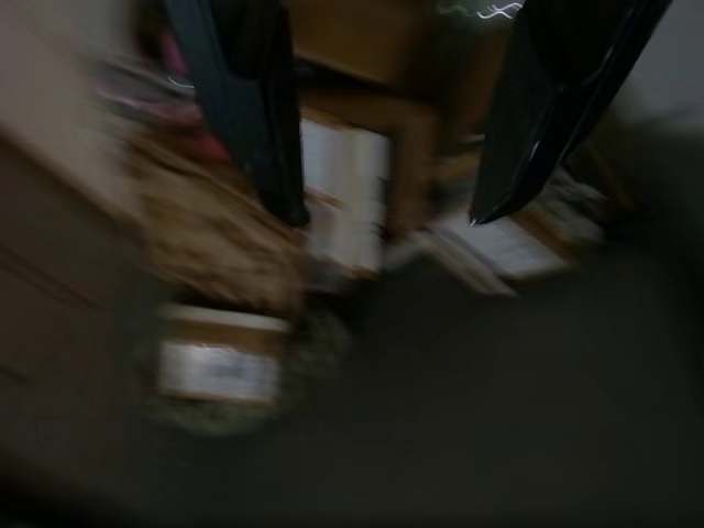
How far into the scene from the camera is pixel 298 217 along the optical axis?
0.099m

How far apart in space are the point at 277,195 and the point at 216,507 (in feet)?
2.950

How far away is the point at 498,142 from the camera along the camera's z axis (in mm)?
91

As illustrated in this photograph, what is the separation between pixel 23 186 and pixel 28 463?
52.6cm

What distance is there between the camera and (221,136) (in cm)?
8.0

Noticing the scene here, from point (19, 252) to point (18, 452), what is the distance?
0.376 meters

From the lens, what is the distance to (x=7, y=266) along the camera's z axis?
0.824 m

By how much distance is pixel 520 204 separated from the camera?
0.096 m

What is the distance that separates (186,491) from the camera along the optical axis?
81.6cm

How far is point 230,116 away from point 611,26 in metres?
0.061

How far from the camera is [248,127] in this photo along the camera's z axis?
0.247 feet

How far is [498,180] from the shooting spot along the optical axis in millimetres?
95

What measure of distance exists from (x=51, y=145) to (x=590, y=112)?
99.0 cm

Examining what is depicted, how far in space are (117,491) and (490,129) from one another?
95.2 cm

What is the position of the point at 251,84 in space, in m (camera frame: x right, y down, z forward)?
(-0.016, -0.030, 0.067)

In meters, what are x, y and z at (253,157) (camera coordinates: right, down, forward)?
(-0.018, -0.022, 0.082)

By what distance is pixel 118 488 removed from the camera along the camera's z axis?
0.800 m

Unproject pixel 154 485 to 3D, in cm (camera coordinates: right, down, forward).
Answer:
(-36.9, 39.8, 80.7)
